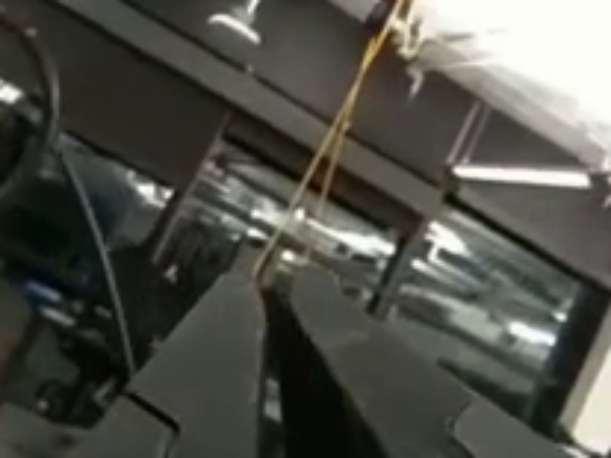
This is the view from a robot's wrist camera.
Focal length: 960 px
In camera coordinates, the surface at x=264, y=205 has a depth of four hundred fifty-four centimetres.
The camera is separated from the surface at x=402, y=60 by four hundred sixty-eight centimetres.
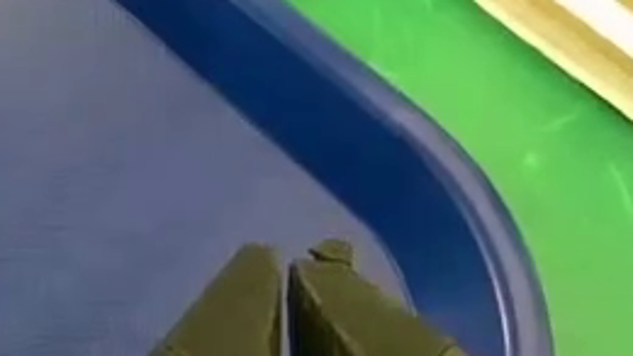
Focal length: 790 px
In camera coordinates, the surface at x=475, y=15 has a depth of twenty-three centimetres.
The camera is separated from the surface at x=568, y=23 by twenty-one centimetres.
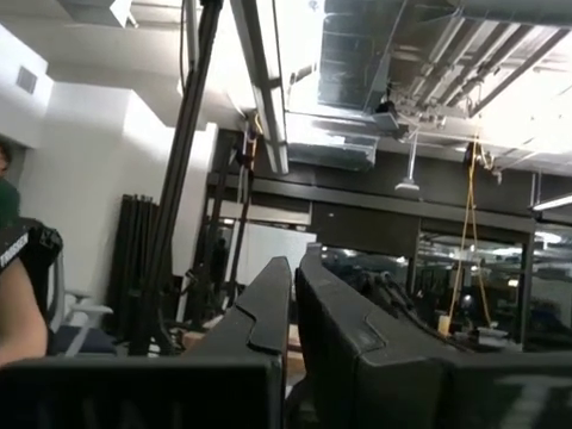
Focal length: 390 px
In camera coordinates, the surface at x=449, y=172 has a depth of four hundred forty-two centimetres.
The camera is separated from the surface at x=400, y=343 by six centimetres.
